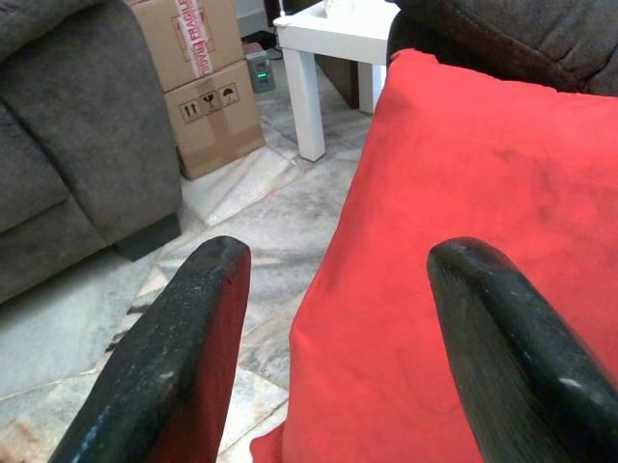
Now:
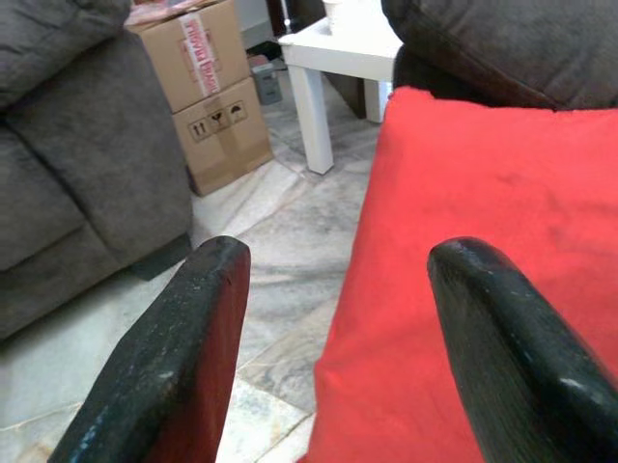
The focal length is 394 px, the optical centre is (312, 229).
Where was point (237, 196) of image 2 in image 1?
[227, 180]
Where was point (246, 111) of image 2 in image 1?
[238, 94]
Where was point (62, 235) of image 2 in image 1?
[45, 208]
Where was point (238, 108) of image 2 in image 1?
[231, 91]
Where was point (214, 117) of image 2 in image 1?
[206, 98]
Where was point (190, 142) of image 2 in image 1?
[181, 123]
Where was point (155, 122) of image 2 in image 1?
[145, 95]
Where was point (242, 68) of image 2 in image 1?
[236, 51]
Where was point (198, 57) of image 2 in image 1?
[191, 36]
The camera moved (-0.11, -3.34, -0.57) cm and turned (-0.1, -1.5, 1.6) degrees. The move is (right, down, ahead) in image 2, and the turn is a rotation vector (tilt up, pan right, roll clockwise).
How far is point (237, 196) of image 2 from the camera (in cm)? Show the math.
Same point in image 1: (227, 180)
Lens distortion: small
With the camera's turn undone = (227, 180) rotated by (0.1, 1.5, -1.6) degrees = (236, 182)
Shift in y = 182 − 196 = -14 px
Pixels from centre = 182 − 229 = -47 px
Depth = (focal length × move down − pixels from centre × move ahead) / shift = (394 × (-3.34) − (-47) × (-0.57)) / (-14) = (-1315.96 − 26.79) / (-14) = -1342.75 / (-14) = 95.9 cm
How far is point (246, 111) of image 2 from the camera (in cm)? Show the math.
Same point in image 1: (238, 94)
Lens distortion: small
With the camera's turn undone = (238, 94) rotated by (0.1, 1.5, -1.6) degrees = (245, 96)
Shift in y = 96 − 111 = -15 px
Pixels from centre = 96 − 229 = -133 px
Depth = (focal length × move down − pixels from centre × move ahead) / shift = (394 × (-3.34) − (-133) × (-0.57)) / (-15) = (-1315.96 − 75.81) / (-15) = -1391.77 / (-15) = 92.8 cm
